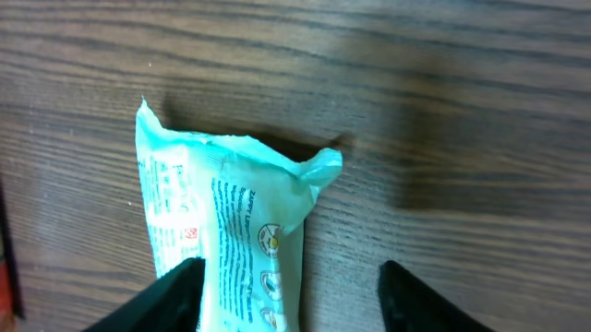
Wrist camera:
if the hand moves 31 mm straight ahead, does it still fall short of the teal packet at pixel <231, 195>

no

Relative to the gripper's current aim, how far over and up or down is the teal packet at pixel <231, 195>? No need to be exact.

left 21 mm, up 19 mm

